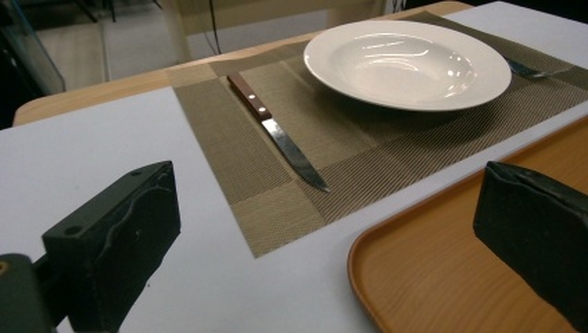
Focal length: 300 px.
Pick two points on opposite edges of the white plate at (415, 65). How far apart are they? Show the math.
Physical span ~ 21.0 cm
Opposite edges: (304, 54), (511, 77)
Apparent span = sqrt((511 - 304)**2 + (77 - 54)**2) = 208 px
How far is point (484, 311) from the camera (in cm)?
16.9
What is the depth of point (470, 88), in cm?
30.2
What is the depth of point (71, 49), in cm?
214.4
